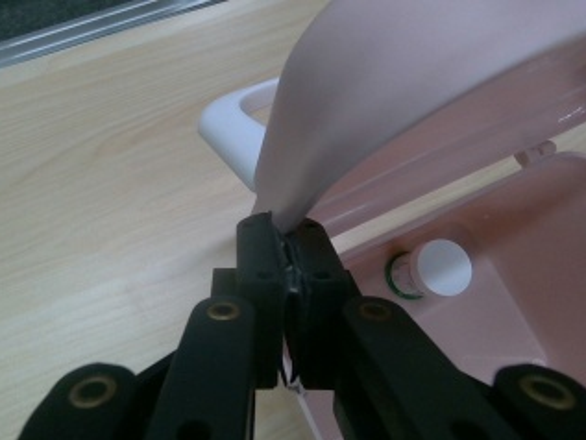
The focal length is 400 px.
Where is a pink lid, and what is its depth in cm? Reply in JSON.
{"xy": [429, 87], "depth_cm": 6.7}
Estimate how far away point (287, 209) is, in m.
0.101
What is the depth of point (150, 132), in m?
0.354
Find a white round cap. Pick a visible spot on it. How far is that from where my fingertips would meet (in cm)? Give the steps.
Where the fingertips would meet: at (272, 248), depth ≈ 11.4 cm
White round cap: at (440, 263), depth ≈ 27.9 cm
Ahead = object depth - fingertip depth = 27.9 - 11.4 = 16.5 cm
Right of the fingertips ≈ 13.2 cm
Down from the fingertips ≈ 2.1 cm
Distance = √(ahead² + right² + down²) = √(16.5² + 13.2² + 2.1²) = 21.2 cm
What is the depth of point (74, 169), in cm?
34.1
